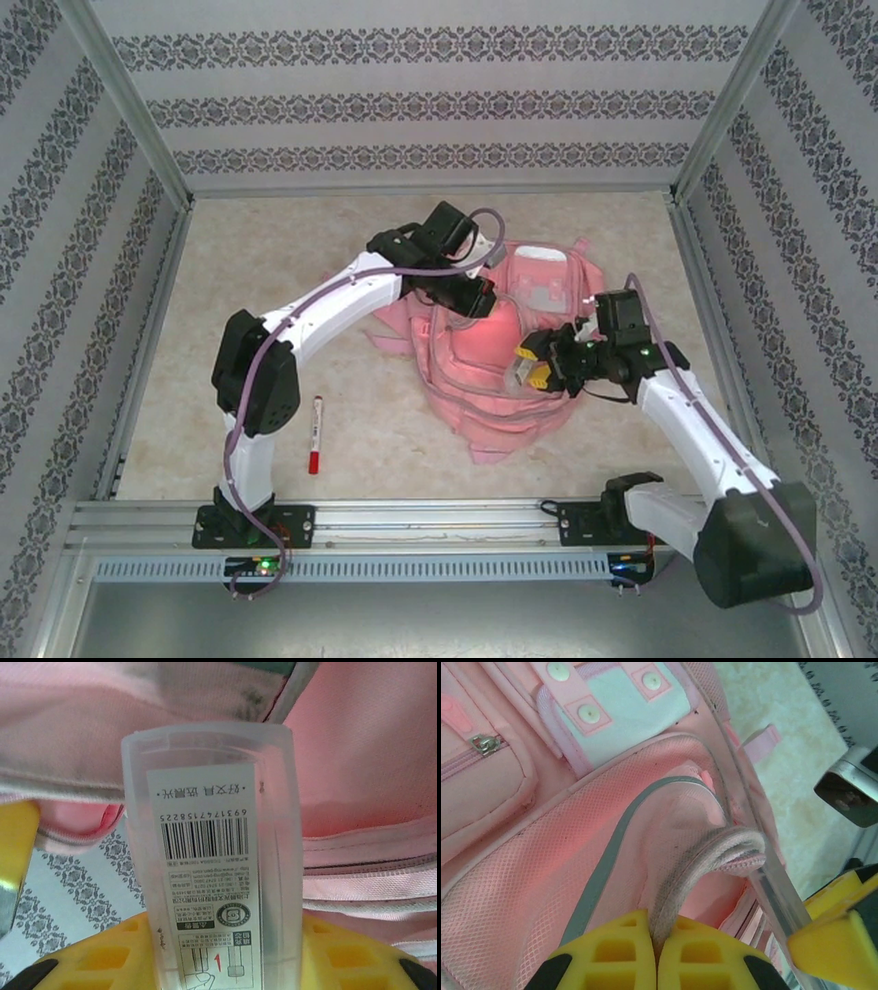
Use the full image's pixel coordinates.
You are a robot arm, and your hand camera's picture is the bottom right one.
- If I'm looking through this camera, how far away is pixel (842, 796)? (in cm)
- Around 17 cm.
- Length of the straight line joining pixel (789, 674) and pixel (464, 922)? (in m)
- Around 0.48 m.
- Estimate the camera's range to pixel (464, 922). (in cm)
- Around 14 cm.
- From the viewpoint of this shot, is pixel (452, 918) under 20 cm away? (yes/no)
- Yes.
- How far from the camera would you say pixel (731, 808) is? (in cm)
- Around 23 cm.
